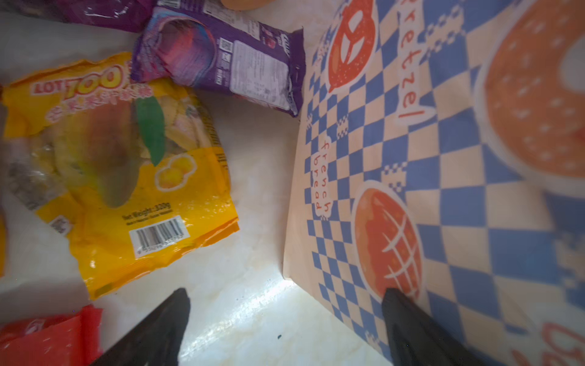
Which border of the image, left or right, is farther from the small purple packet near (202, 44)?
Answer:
right
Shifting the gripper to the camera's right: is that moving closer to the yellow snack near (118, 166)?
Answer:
no
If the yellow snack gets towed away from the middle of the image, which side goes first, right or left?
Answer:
left
